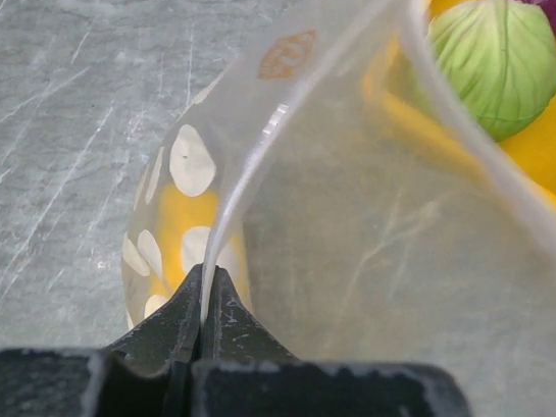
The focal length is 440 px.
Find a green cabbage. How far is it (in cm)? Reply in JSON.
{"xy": [491, 33], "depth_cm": 27.3}
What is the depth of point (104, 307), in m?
0.326
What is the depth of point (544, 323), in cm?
33.2
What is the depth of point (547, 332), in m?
0.331
